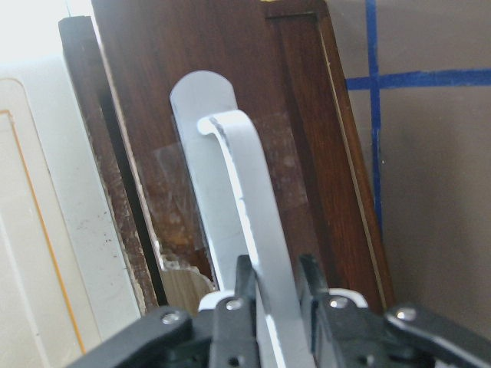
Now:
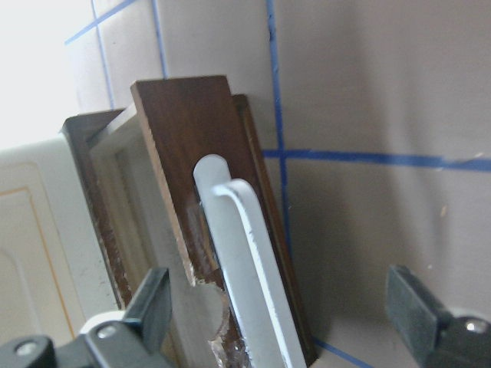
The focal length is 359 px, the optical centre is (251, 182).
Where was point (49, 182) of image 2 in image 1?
[39, 105]
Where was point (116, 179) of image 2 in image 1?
hidden
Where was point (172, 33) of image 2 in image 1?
out of view
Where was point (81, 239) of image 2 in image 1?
[80, 183]
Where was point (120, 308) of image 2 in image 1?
[128, 276]
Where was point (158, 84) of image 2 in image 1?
out of view
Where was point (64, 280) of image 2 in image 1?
[55, 234]
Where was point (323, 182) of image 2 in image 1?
[438, 123]
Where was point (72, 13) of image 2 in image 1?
out of view
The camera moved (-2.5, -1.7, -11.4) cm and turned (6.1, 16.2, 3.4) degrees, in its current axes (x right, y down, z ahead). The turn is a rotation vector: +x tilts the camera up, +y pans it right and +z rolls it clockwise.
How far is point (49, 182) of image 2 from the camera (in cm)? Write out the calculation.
Match in image 1: (39, 105)
Lens distortion: small
With the camera's turn undone = (39, 105) rotated by (-6.1, -16.2, -3.4) degrees = (-129, 149)
Disparity in x = -129 - 49 = -178 px
Pixels from centre = -129 - 251 = -380 px
Depth = (focal length * move right - pixels from centre * move ahead) / disparity = (359 * (-2.5) - (-380) * (-11.4)) / (-178) = (-897.5 - 4332) / (-178) = -5229.5 / (-178) = 29.4 cm
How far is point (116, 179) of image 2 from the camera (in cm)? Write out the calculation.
Match in image 1: hidden, so can't triangulate
Estimated depth ≈ 32.2 cm
